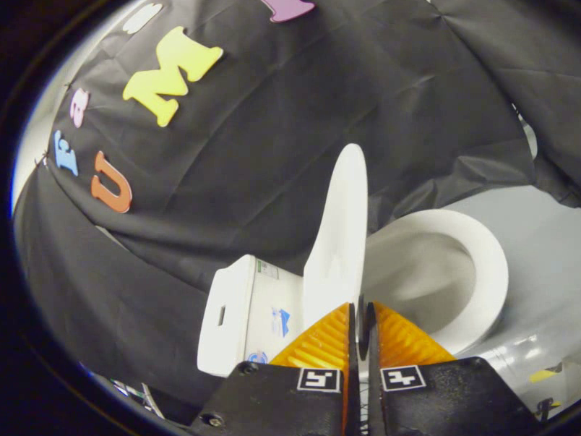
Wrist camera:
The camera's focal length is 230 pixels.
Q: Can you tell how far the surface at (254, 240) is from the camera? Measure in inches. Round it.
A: Roughly 37 inches from the viewpoint.
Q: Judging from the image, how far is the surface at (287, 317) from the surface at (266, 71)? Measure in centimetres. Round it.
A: About 69 centimetres.
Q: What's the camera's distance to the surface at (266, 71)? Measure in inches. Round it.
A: 19 inches or so.
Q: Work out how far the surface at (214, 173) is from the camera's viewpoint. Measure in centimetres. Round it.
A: It's roughly 74 centimetres from the lens.
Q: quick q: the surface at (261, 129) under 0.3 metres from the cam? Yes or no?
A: no
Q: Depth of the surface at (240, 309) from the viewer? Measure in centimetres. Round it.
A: It's 44 centimetres away.
